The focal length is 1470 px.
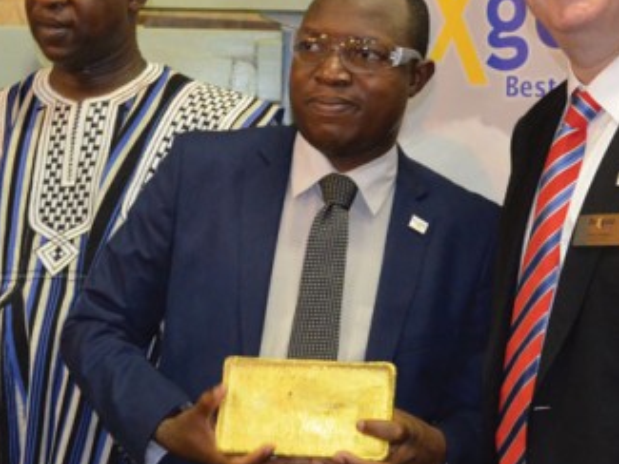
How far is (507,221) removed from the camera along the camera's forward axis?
2299 millimetres

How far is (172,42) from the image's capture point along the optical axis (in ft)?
13.7

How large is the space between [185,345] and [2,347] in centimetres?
46

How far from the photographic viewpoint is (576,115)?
86.3 inches

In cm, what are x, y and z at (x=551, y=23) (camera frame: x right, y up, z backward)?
(36, 31, -219)

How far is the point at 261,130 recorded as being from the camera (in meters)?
2.56

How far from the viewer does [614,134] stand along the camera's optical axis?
2.06 meters

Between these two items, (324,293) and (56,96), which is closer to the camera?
(324,293)

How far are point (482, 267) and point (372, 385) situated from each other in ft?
1.34

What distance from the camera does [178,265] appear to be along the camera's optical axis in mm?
2440

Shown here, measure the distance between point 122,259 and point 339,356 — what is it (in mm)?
410

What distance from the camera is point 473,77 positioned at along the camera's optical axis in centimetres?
332

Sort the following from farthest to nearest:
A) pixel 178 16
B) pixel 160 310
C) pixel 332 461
1. pixel 178 16
2. pixel 160 310
3. pixel 332 461

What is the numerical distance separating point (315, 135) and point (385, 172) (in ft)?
0.50

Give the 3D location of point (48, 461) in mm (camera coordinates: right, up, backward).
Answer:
(-477, -419, -2686)

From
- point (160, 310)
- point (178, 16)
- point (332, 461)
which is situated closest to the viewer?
point (332, 461)

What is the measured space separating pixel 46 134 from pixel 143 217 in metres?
0.41

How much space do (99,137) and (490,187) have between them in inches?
37.9

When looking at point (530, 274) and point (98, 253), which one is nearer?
point (530, 274)

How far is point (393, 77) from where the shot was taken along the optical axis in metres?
2.43

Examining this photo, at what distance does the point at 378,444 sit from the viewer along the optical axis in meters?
2.13

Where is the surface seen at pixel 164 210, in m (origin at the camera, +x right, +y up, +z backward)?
(-0.24, 0.04, -2.49)

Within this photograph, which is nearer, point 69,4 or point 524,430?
point 524,430
